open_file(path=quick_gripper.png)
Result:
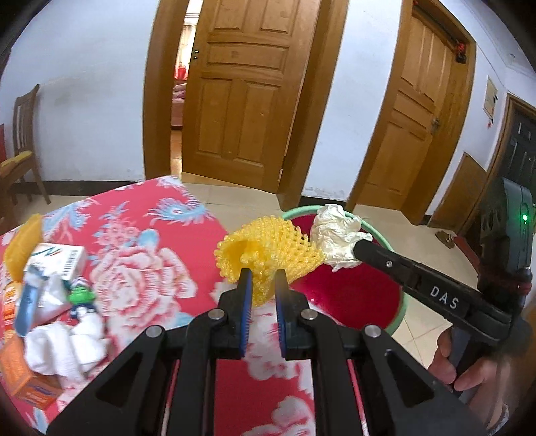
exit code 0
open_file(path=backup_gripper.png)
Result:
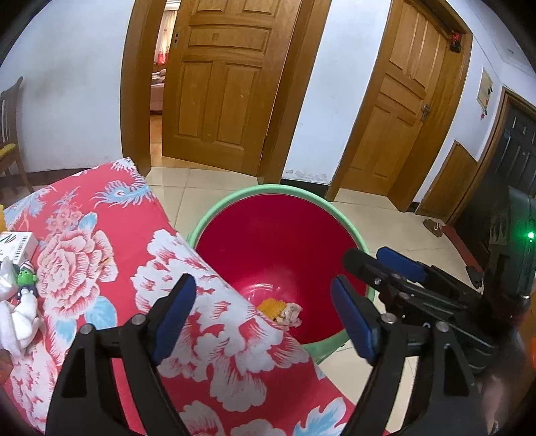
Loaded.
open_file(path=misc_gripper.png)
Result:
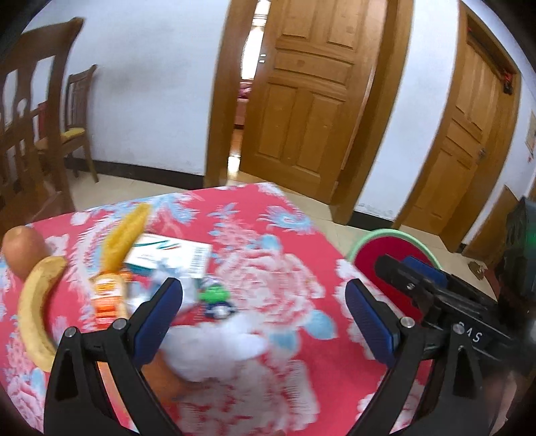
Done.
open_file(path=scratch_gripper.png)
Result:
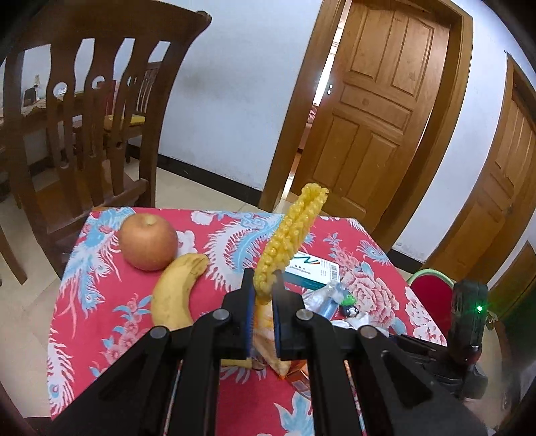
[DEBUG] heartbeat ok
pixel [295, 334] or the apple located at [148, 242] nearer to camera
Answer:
Pixel [295, 334].
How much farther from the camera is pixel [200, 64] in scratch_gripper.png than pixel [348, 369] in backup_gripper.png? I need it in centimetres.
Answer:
45.5 centimetres.
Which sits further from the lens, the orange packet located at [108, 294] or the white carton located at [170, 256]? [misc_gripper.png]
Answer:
The white carton.
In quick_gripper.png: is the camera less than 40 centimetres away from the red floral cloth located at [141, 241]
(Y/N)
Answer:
Y.
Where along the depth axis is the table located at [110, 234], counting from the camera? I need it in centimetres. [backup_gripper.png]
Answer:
Around 18.0 centimetres.
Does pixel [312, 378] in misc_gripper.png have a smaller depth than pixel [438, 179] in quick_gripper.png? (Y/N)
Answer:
Y.
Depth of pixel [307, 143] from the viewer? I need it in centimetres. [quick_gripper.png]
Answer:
Around 110.4 centimetres.
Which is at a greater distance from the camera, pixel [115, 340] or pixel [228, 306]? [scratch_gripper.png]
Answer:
Pixel [115, 340].
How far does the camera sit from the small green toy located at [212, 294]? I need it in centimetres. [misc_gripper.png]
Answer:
Around 18.3 centimetres.
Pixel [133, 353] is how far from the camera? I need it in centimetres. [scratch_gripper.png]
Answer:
Around 4.8 centimetres.
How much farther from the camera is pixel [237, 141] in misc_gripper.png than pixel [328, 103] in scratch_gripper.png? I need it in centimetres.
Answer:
79.0 centimetres.
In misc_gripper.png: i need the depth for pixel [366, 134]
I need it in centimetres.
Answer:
Around 102.7 centimetres.
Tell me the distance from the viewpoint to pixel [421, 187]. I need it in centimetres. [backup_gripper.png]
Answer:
Around 153.3 centimetres.
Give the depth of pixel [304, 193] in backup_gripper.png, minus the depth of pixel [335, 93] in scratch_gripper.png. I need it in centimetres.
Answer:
-93.3 centimetres.
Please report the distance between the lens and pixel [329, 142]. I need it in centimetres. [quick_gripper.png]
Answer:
Around 112.0 centimetres.
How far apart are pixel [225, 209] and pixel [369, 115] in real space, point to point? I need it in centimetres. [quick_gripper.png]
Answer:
Around 108.0 centimetres.
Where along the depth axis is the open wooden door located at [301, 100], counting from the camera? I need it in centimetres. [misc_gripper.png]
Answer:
Around 121.0 centimetres.
